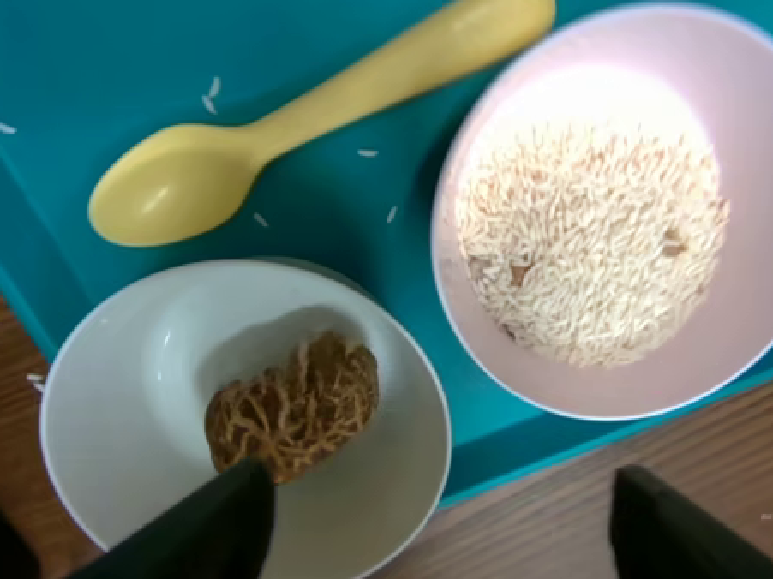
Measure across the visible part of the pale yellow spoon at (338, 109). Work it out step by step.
Physical span ≈ 15.6 cm
Edge pixels: (91, 222), (554, 12)
Span in the image = √((554 − 91)² + (222 − 12)²) = 508 px
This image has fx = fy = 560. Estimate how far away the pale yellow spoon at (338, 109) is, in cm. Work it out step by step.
Distance = focal length × physical span ÷ span in the image = 560 × 15.6 ÷ 508 = 17.2 cm
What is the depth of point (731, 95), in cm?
16.1
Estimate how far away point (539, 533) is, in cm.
25.1
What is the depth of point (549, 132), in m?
0.172
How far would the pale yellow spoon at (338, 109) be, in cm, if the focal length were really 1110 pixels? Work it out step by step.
Distance = focal length × physical span ÷ span in the image = 1110 × 15.6 ÷ 508 = 34.1 cm
